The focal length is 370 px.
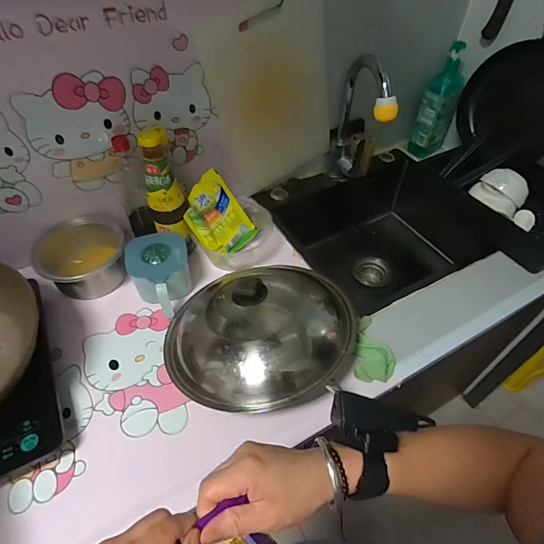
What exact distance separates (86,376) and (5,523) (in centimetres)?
20.5

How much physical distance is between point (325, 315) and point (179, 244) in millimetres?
304

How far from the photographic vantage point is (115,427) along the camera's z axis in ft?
1.836

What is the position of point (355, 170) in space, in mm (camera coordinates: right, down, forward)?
(207, -251, 914)

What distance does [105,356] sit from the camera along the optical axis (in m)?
0.636

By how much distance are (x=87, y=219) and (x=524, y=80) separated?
3.111 ft

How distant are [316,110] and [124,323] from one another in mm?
593

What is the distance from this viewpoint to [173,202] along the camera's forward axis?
68.0 centimetres

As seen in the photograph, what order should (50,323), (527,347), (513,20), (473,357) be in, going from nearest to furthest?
(50,323)
(513,20)
(527,347)
(473,357)

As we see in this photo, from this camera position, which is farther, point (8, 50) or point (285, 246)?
point (285, 246)

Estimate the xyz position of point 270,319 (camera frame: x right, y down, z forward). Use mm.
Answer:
(-2, 84, 655)

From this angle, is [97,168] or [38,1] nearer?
[38,1]

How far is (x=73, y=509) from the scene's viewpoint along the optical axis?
19.37 inches

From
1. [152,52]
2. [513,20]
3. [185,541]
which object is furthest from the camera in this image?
[513,20]

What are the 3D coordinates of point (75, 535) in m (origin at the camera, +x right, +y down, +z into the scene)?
(-0.253, 0.340, 0.474)

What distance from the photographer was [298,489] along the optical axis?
0.957ft

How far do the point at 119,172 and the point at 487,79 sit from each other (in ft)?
2.719

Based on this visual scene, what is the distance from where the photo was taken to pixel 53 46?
54.8 cm

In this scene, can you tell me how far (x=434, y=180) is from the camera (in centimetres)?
91.2

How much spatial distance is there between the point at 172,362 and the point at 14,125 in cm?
45.6

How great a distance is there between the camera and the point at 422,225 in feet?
3.247

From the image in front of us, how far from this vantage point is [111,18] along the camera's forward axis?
21.98 inches
